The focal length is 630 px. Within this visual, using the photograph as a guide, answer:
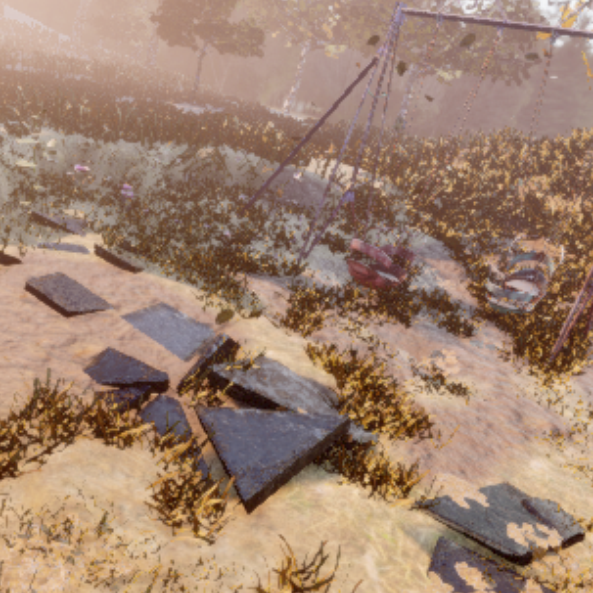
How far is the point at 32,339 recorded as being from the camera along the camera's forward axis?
28.5 ft

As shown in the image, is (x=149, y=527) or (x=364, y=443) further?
(x=364, y=443)

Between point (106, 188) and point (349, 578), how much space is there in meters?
14.7

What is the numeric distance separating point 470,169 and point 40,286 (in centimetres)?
2318

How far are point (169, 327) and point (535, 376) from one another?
691 cm

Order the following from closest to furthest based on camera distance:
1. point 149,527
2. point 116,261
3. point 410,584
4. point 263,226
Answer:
point 149,527 < point 410,584 < point 116,261 < point 263,226

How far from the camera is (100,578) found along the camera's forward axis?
16.0 feet

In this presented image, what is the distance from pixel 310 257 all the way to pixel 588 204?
13.2 metres

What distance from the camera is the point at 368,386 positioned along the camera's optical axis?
922 cm

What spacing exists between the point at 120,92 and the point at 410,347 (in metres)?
27.1

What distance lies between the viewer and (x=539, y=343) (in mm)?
13459

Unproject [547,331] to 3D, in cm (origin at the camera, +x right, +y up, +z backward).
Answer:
(533, -75, -1441)

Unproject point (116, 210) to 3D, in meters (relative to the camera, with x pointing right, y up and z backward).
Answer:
(-4.64, 2.20, -15.44)

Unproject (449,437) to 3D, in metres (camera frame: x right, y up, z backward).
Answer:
(2.09, -1.99, -9.20)

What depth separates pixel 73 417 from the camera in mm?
6550

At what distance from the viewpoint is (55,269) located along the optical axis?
11.3 meters

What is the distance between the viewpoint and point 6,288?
10.0 meters

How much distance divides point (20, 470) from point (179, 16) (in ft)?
115

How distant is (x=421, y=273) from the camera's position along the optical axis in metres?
17.7

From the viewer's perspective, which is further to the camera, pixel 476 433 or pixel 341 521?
pixel 476 433

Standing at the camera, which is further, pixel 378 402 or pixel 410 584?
pixel 378 402

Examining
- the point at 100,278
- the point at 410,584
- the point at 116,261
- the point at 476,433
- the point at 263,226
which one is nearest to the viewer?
the point at 410,584

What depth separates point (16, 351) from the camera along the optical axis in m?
8.22
